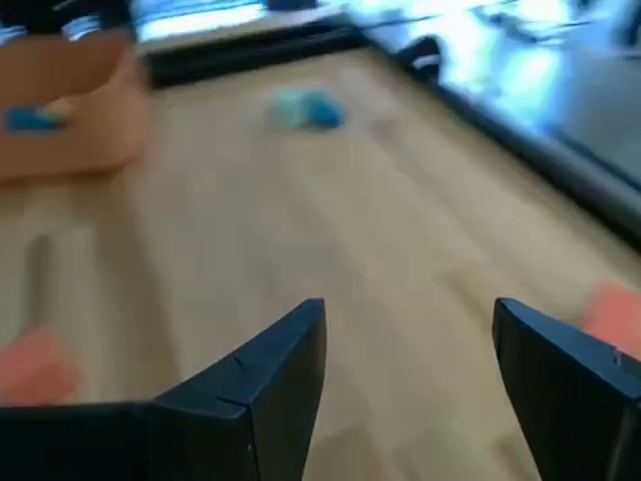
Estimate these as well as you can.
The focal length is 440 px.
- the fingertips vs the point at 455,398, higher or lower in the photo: Higher
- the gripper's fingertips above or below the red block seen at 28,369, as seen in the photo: Above
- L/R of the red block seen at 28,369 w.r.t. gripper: Left
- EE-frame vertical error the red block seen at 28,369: Down: 8.8 cm
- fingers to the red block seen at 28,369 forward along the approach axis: 9.4 cm
